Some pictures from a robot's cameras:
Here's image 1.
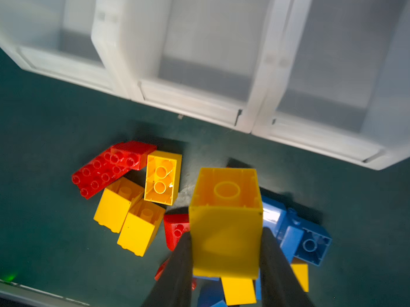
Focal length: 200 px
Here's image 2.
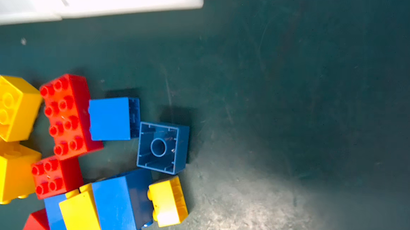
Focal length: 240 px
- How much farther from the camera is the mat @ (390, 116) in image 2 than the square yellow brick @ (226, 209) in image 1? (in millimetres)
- 70 millimetres
